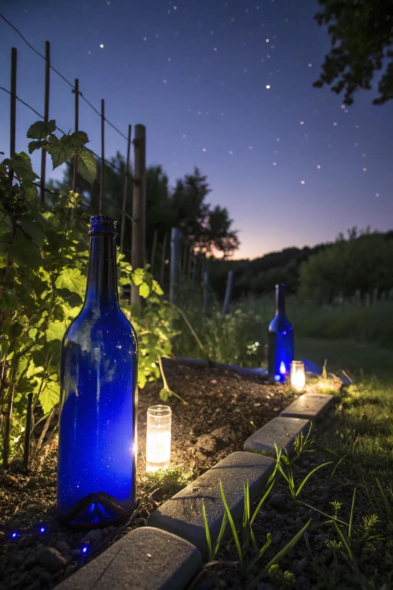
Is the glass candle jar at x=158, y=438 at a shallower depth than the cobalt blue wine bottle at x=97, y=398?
No.
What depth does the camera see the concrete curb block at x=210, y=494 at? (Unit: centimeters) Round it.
50 cm.
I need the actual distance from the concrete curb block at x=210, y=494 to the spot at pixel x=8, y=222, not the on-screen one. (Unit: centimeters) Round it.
35 cm.
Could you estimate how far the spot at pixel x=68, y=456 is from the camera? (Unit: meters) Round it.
0.46 m.
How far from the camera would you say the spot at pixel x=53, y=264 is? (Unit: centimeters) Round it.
55 cm.
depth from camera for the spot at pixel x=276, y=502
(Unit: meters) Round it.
0.52 m.
